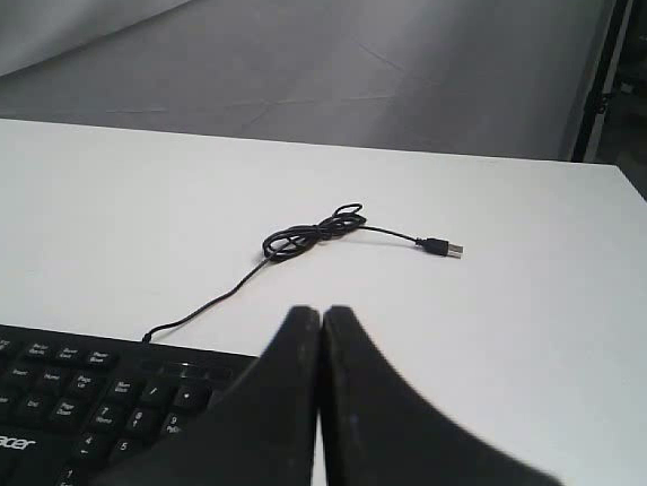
Which has more distance from the camera: the spot at (194, 406) or the spot at (324, 391)?
Answer: The spot at (194, 406)
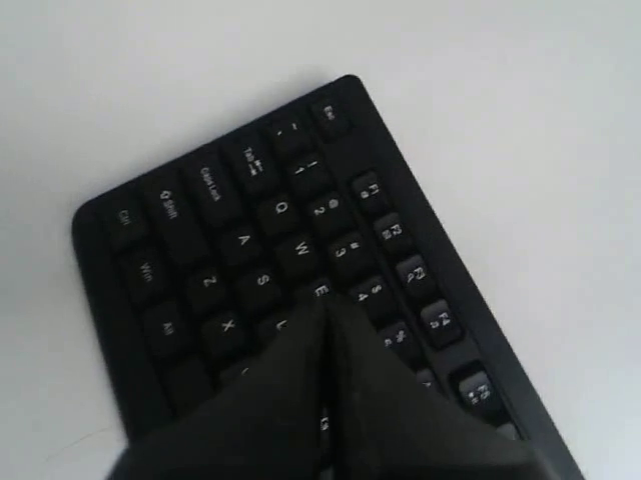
Which has more distance from the camera: the spot at (304, 400) or the spot at (107, 306)?
Answer: The spot at (107, 306)
